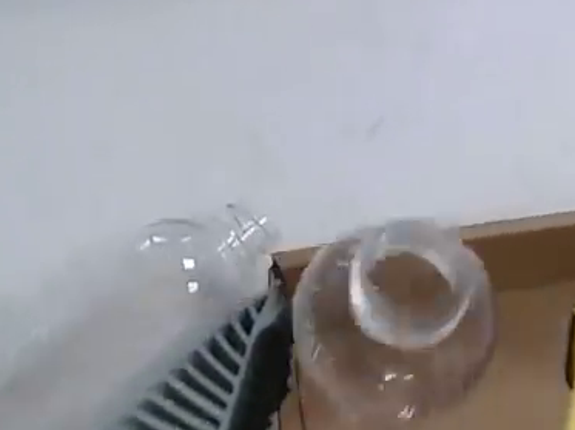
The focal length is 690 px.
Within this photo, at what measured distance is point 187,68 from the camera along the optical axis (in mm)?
256

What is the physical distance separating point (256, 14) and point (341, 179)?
0.077 meters

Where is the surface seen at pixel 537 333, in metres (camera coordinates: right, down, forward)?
(0.081, 0.038, 0.223)

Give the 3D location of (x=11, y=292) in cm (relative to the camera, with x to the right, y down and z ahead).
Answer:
(-8.5, 2.3, 22.3)

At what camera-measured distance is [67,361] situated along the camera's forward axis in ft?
0.705

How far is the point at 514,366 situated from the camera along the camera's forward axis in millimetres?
219

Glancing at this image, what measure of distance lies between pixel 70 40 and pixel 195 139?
6.4 cm

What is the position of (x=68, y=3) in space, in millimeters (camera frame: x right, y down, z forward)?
(-84, -81, 269)

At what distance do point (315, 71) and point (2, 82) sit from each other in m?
0.112

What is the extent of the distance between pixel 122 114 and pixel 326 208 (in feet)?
0.261

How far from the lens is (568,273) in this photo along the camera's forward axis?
0.726 feet

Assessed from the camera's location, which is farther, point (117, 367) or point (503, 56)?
point (503, 56)

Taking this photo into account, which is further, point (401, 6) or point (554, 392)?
point (401, 6)

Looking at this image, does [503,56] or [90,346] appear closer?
[90,346]

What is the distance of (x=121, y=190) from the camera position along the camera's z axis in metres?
0.236

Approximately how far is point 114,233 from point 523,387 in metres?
0.138

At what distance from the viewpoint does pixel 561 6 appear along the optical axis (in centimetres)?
26.9

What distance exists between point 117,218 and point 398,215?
0.093 metres

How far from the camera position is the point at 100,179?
0.779 ft

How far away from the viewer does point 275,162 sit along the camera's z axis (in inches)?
9.44

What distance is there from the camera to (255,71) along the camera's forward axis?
0.255 meters
